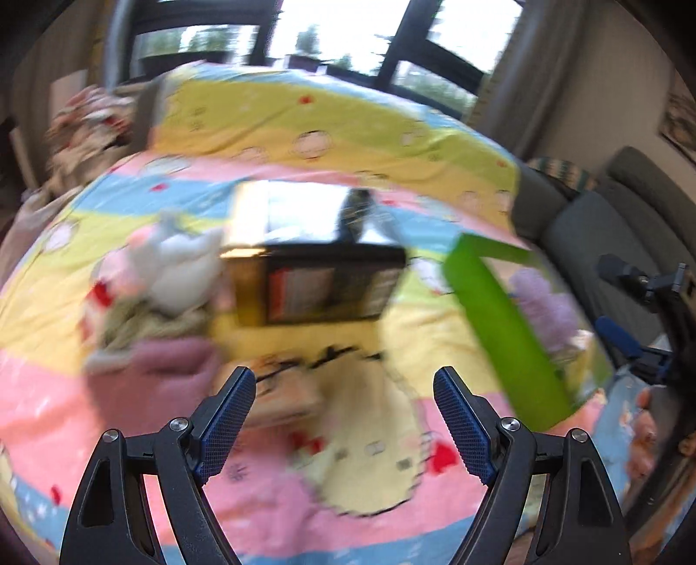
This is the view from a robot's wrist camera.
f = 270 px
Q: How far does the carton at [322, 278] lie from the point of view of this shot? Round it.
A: 8 inches.
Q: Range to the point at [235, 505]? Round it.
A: 5 inches.
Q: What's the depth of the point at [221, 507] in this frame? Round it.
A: 5 inches.
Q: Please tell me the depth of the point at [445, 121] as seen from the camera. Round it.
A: 23 inches.
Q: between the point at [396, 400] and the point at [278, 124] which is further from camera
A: The point at [278, 124].
